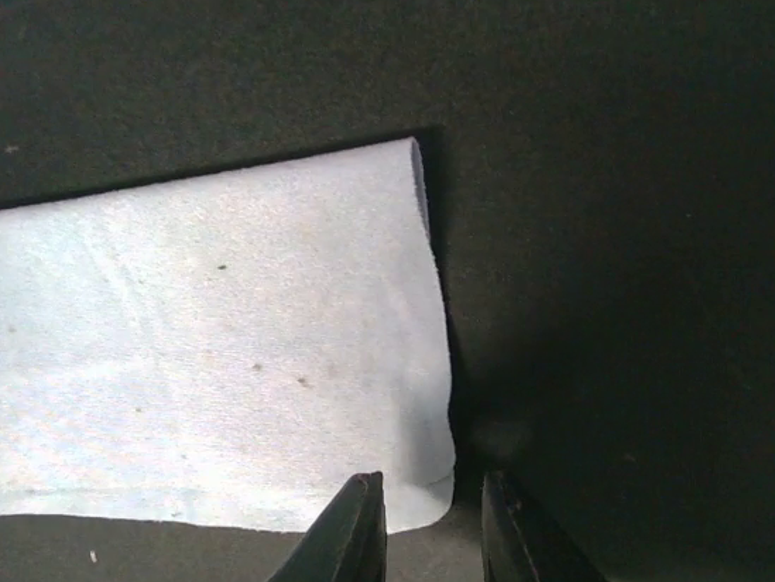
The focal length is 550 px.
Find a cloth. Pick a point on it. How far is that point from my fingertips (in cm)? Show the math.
Where the fingertips would meet: pixel (433, 500), depth ≈ 9.6 cm
Cloth: pixel (202, 349), depth ≈ 11.3 cm
Forward = object depth − fingertip depth = 11.3 − 9.6 = 1.7 cm
Right of the fingertips ≈ -4.7 cm
Down from the fingertips ≈ -2.5 cm
Straight-line distance = √(forward² + right² + down²) = √(1.7² + (-4.7)² + (-2.5)²) = 5.6 cm
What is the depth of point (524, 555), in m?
0.064
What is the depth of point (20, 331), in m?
0.125
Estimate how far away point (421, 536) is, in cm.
10.9
